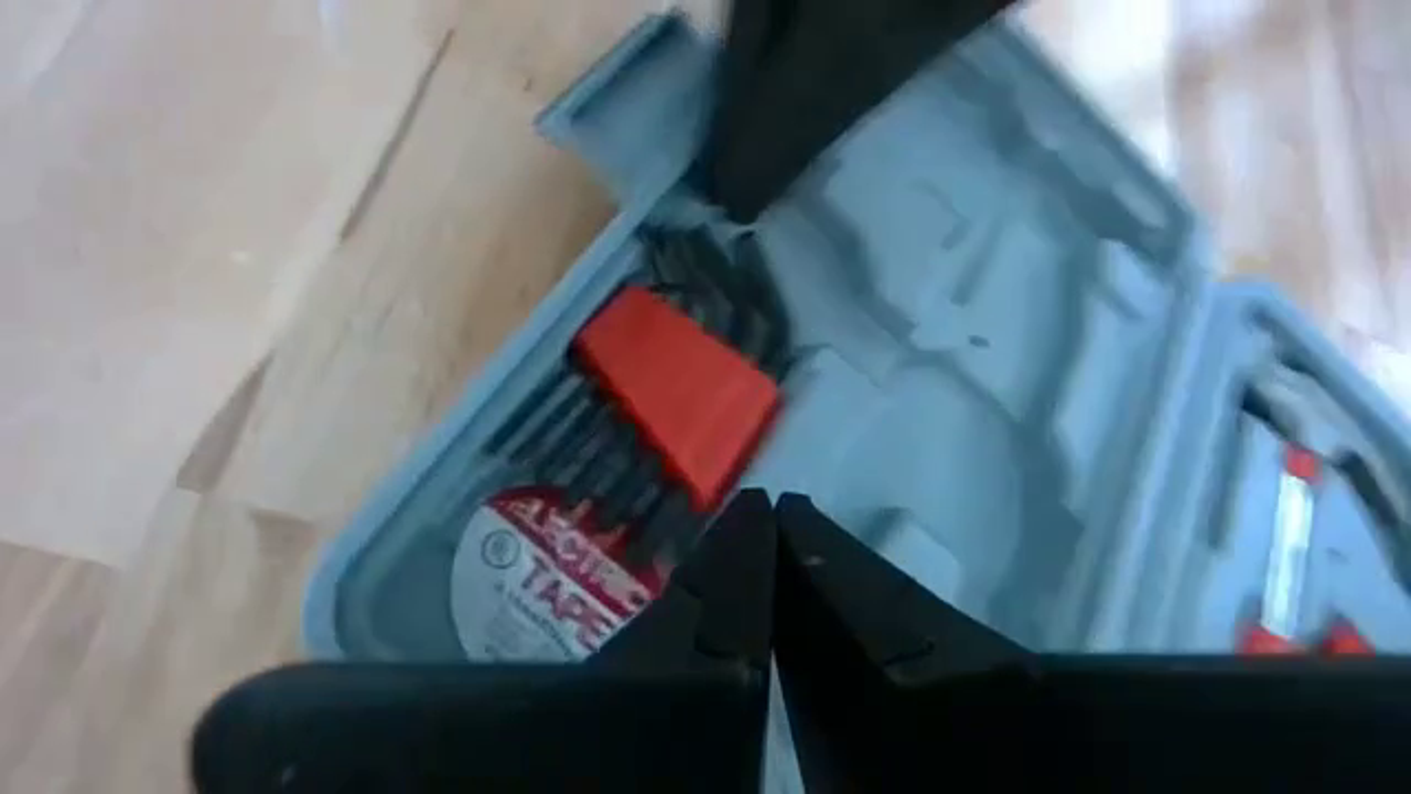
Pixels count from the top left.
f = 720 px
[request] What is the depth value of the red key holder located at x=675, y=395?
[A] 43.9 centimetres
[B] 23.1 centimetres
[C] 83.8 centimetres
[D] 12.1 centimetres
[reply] D
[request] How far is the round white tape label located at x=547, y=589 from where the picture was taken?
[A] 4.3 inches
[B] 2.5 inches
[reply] A
